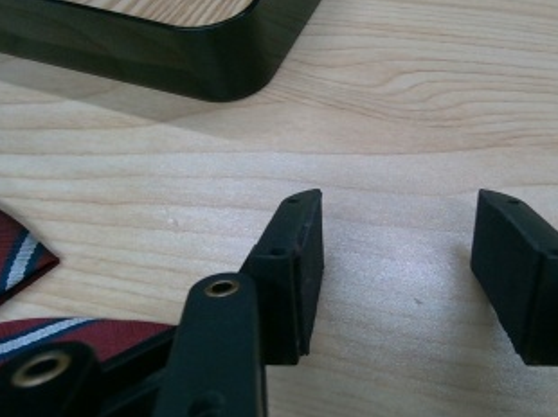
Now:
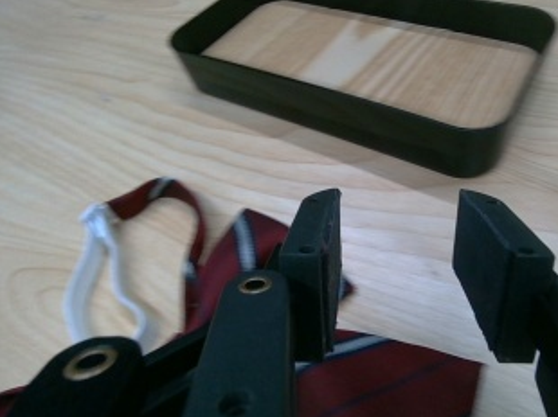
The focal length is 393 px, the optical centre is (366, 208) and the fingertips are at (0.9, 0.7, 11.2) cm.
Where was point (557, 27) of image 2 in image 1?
out of view
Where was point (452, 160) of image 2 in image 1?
[200, 78]
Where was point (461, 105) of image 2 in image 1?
[221, 10]
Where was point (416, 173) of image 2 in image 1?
[167, 102]
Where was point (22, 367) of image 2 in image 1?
out of view
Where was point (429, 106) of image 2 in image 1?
[183, 16]
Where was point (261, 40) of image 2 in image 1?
out of view
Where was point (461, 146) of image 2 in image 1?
[197, 54]
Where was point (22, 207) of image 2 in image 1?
out of view
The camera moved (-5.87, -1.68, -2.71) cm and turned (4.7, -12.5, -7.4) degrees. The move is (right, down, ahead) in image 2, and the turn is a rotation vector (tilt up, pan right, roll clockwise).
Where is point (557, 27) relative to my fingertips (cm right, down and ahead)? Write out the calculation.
Match in image 1: out of view, so can't triangulate
Depth ≈ 19.0 cm
Right of the camera = (x − centre x) × depth / focal length = (557 − 366) × 19.0 / 393 = 9.2 cm
Down from the camera = (y − centre y) × depth / focal length = (27 − 208) × 19.0 / 393 = -8.8 cm
Offset = (right, down, depth) − fingertips = (9.2, -8.8, 19.0) − (0.9, 0.7, 11.2) = (8.3, -9.5, 7.8) cm
Would the fingertips close on that exact spot? no
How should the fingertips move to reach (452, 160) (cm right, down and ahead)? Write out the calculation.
Match in image 1: (200, 78)
Lens distortion: small
With the camera's turn undone = (200, 78) rotated by (-4.7, 12.5, 7.4) degrees = (311, 106)
Disparity in x = 311 − 452 = -141 px
Pixels from centre = 311 − 366 = -55 px
Depth = (focal length × move right − pixels from centre × move ahead) / disparity = (393 × (-5.87) − (-55) × (-2.71)) / (-141) = (-2306.91 − 149.05) / (-141) = -2455.96 / (-141) = 17.4 cm
Right of the camera = (x − centre x) × depth / focal length = (452 − 366) × 17.4 / 393 = 3.8 cm
Down from the camera = (y − centre y) × depth / focal length = (160 − 208) × 17.4 / 393 = -2.1 cm
Offset = (right, down, depth) − fingertips = (3.8, -2.1, 17.4) − (0.9, 0.7, 11.2) = (2.9, -2.8, 6.2) cm
Would the fingertips close on that exact spot? no
